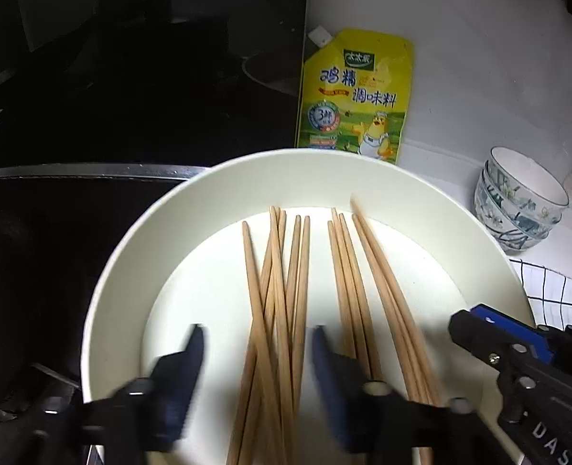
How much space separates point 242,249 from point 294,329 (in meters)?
0.078

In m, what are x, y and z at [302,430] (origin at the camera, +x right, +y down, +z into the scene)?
(0.013, 0.121, 0.150)

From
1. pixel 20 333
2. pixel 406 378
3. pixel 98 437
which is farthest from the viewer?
pixel 406 378

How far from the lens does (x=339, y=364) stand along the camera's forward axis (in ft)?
0.292

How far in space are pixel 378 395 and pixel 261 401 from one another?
11.4 cm

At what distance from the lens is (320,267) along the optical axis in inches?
9.02

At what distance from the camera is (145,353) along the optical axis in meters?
0.170

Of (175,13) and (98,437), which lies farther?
(175,13)

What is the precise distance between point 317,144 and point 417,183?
0.139 m

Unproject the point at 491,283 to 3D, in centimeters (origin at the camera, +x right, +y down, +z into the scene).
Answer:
(16.8, 3.6, 19.2)

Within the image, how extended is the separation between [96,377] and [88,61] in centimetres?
30.4

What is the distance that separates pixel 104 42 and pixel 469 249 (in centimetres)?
38.9

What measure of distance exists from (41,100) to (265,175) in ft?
1.055

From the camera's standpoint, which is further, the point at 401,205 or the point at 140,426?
the point at 401,205

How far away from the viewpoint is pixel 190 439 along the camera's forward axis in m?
0.138

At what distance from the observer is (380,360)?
183 mm

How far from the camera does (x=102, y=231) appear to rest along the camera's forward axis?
10.30 inches

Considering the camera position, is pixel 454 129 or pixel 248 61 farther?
pixel 454 129

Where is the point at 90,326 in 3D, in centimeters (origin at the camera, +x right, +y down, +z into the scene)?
(-10.1, 4.8, 12.2)

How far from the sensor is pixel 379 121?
310 millimetres

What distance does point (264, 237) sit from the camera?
0.795ft

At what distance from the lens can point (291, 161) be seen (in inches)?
9.21

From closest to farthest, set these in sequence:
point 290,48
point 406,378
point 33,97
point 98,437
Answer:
point 98,437, point 406,378, point 290,48, point 33,97
